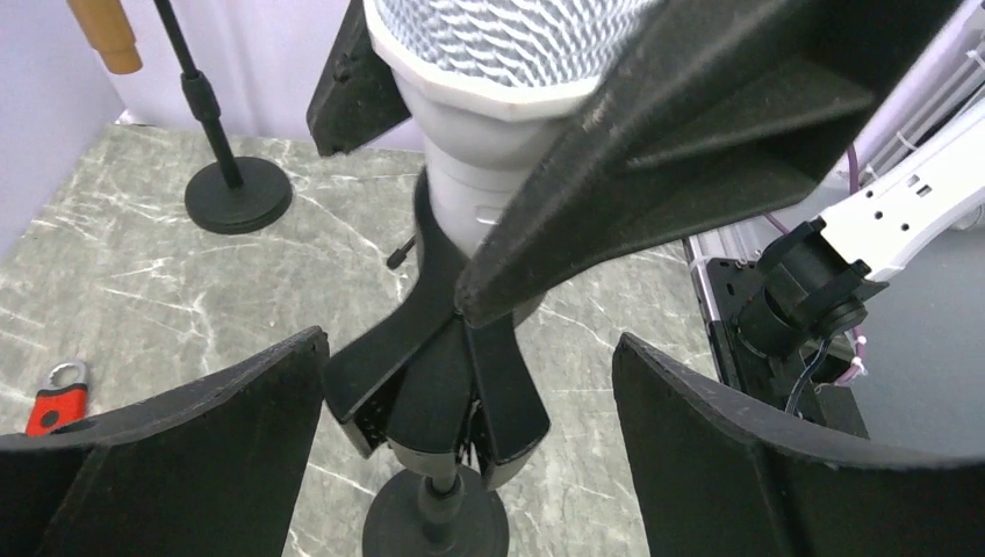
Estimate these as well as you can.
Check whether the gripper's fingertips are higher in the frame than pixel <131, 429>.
yes
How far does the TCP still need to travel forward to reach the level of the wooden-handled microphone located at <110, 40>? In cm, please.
28.9
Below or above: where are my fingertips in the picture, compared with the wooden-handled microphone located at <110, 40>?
below
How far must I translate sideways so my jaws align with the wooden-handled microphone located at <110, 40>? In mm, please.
280 left
